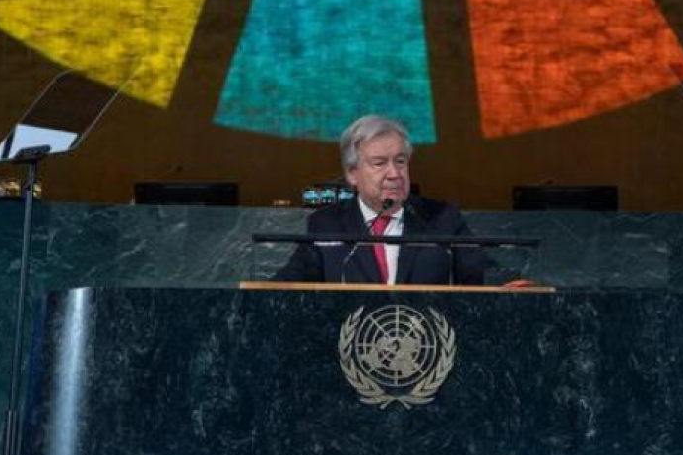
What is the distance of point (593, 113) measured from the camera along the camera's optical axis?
19.3 ft

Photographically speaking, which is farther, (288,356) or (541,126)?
(541,126)

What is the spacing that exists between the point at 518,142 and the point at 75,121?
2.01 metres

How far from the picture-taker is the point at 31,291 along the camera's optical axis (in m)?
4.80

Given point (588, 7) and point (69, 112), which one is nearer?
point (69, 112)

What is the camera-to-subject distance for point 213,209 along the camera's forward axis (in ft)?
16.1

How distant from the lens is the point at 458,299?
8.36 ft

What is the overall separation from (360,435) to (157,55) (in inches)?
145

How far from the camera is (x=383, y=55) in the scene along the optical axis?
5962 millimetres

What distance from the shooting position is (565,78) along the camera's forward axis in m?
5.91

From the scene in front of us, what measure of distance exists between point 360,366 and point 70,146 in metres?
1.89

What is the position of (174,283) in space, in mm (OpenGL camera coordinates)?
(-501, -168, -4790)

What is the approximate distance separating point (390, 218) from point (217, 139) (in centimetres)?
235

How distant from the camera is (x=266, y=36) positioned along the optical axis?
596 centimetres

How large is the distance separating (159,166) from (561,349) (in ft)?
11.7

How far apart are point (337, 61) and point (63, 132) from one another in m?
1.87

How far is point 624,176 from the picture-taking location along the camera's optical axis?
587 cm

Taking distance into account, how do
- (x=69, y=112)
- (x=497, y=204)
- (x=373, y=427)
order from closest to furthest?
(x=373, y=427), (x=69, y=112), (x=497, y=204)

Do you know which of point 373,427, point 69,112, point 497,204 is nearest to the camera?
point 373,427

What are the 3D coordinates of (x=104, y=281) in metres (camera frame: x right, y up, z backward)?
(-0.72, -0.16, -4.84)

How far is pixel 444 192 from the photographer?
232 inches

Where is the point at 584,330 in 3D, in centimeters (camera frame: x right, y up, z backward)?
(39, -17, -252)

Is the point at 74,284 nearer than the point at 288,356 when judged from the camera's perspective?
No
